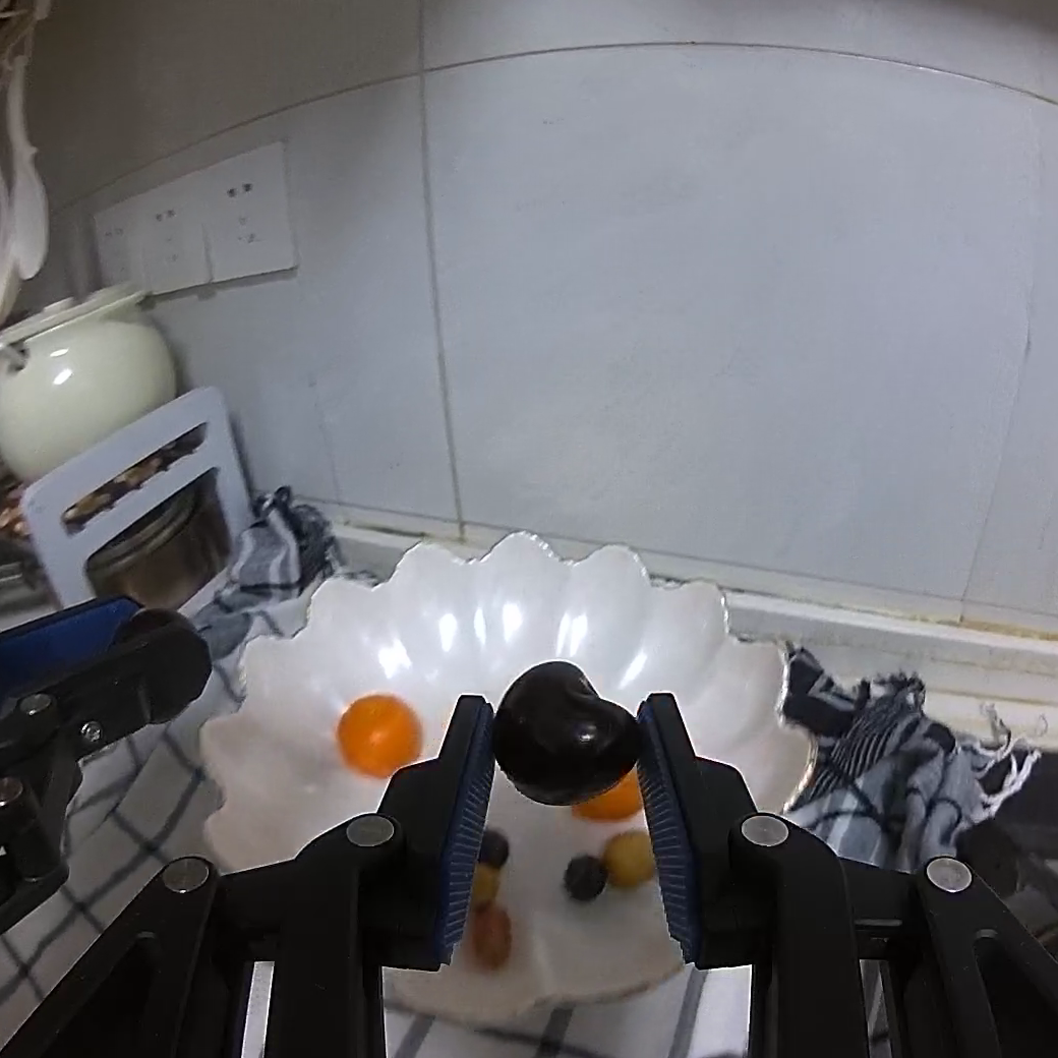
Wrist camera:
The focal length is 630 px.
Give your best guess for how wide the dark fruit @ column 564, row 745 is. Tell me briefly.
Probably around 2.7 cm.
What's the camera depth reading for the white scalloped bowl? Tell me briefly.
37.7 cm or so.
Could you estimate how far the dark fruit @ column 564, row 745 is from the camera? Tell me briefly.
Somewhere near 11.1 cm.
